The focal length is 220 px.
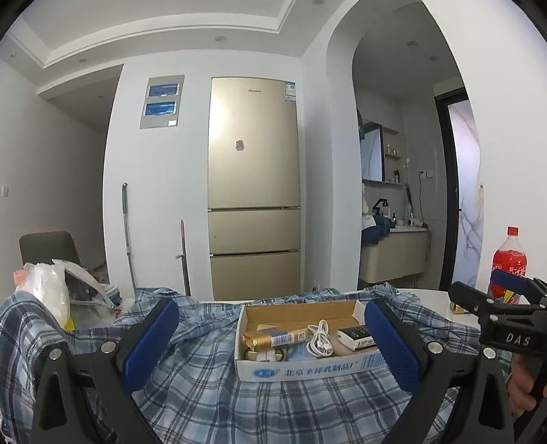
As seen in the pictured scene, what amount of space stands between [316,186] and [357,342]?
4.803ft

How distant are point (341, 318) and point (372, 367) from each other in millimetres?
172

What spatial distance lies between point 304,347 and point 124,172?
5.836 feet

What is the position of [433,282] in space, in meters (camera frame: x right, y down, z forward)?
(1.578, 0.573, 1.723)

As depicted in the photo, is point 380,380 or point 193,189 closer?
point 380,380

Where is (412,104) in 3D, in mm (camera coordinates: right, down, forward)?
(1521, -1312, 1853)

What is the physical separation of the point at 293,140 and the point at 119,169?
1350 millimetres

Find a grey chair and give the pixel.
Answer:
(51, 247)

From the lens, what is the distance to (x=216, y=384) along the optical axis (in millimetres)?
229

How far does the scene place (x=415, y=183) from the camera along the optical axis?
1974 mm

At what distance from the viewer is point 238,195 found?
3.904 feet

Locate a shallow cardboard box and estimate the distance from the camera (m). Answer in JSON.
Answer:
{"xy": [302, 369], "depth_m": 0.240}

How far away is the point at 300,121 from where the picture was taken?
179.8 cm

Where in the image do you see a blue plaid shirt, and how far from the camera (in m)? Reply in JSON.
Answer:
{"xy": [214, 400], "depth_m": 0.201}

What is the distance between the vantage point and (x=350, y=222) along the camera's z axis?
1455 mm

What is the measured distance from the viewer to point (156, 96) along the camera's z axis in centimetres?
145.9

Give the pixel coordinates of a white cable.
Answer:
(320, 340)

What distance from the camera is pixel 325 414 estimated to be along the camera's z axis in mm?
178

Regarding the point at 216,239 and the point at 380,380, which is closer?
the point at 380,380

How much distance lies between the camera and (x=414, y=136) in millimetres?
1917

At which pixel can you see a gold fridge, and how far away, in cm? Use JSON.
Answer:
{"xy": [254, 208], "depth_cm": 121.6}

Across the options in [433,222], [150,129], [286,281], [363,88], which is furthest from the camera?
[363,88]
